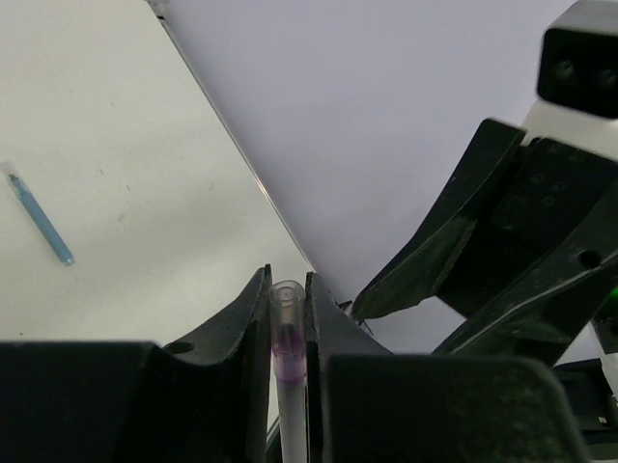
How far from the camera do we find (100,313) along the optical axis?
15.66 inches

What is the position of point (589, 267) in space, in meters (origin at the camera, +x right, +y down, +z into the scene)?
(0.110, 0.013, 0.146)

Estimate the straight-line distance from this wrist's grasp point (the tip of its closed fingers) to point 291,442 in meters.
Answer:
0.075

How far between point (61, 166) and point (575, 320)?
0.493 metres

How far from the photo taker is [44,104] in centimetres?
44.4

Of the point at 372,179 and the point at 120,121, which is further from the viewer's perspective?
the point at 372,179

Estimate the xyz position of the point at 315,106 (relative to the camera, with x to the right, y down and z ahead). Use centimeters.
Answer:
(1.4, -23.4, 69.4)

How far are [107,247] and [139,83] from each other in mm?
292

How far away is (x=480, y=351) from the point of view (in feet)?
0.486

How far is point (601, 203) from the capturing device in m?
0.153

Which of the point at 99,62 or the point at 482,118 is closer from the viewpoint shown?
the point at 99,62

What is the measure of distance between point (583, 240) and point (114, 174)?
0.494 meters

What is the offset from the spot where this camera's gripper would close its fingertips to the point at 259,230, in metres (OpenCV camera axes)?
(-0.079, -0.025, 0.520)

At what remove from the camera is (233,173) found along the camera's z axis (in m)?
0.678

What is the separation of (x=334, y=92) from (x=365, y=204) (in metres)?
0.213

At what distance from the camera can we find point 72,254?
40.0 centimetres

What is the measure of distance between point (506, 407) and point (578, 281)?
0.475 ft

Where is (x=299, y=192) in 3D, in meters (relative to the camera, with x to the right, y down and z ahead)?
(-0.016, -0.084, 0.765)

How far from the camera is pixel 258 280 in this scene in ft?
0.416

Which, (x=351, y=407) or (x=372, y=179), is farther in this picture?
(x=372, y=179)

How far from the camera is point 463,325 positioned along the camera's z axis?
0.474 feet

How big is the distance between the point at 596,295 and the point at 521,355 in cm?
4.0

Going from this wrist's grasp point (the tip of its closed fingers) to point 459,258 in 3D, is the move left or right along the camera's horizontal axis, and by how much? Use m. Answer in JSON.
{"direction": "right", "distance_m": 0.089}

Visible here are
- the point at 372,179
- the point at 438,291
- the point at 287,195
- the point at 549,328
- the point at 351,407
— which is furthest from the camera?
the point at 287,195

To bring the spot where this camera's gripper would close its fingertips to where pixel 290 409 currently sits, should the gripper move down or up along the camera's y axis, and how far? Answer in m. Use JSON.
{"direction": "down", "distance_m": 0.053}

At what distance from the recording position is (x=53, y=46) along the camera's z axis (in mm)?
486

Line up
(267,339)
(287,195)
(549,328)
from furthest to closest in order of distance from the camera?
(287,195) > (549,328) > (267,339)
